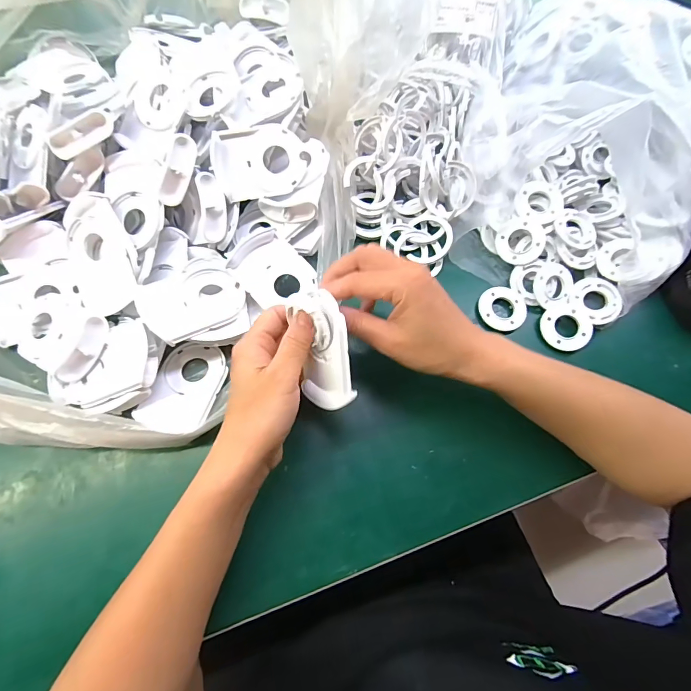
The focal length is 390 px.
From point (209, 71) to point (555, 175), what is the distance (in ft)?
1.175

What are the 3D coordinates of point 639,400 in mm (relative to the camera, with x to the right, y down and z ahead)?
(219, 41, 287)

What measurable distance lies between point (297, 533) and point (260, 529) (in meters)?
0.029

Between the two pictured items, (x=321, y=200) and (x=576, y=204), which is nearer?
(x=321, y=200)

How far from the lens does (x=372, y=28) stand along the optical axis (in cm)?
32.9

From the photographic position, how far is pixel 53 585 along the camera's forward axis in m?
0.287

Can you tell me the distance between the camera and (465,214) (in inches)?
15.23

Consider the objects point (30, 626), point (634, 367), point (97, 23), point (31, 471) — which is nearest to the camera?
point (30, 626)

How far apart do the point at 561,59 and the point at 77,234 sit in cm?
52.4

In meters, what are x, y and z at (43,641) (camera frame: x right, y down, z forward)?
(-0.214, 0.210, 0.274)

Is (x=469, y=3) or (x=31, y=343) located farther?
(x=469, y=3)

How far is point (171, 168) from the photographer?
0.328m

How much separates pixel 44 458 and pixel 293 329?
0.786ft

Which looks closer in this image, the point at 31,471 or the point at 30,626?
the point at 30,626

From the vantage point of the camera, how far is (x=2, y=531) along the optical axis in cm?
29.8

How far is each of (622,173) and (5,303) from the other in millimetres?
581

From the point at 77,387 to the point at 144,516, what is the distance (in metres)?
0.119

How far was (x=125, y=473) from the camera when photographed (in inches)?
12.33

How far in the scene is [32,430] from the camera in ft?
0.961

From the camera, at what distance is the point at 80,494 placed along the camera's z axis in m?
0.306

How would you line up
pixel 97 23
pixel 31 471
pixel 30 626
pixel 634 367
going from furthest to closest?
1. pixel 97 23
2. pixel 634 367
3. pixel 31 471
4. pixel 30 626

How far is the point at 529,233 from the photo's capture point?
0.372m

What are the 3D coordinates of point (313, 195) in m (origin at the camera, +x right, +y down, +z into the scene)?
(-0.030, -0.140, 0.359)
